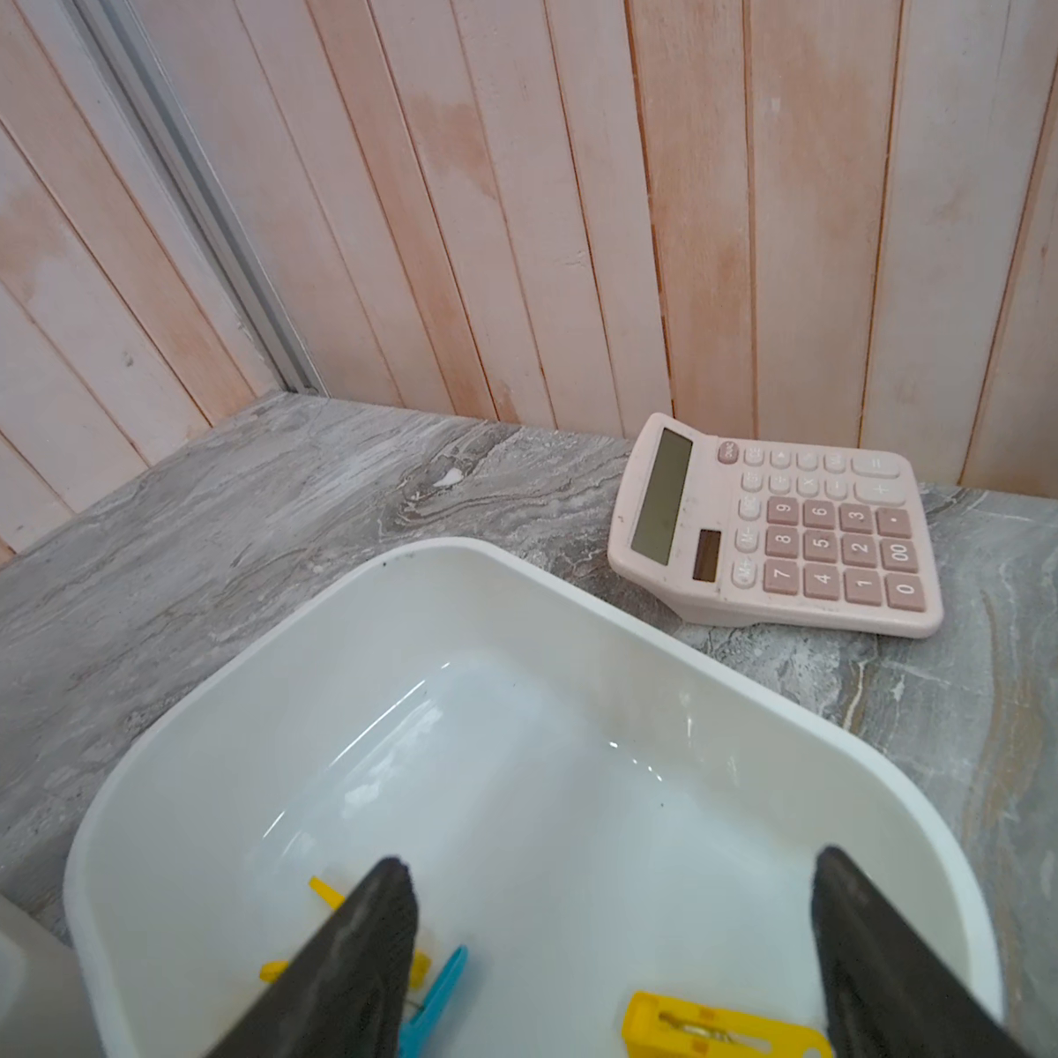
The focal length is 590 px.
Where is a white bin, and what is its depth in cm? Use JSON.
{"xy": [514, 588], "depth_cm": 23.6}
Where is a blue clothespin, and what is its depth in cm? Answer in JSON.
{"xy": [435, 1002], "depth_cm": 18.1}
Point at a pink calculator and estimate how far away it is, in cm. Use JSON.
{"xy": [778, 526], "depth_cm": 28.2}
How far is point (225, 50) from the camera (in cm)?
45.0
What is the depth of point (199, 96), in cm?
48.6
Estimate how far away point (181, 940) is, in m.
0.185
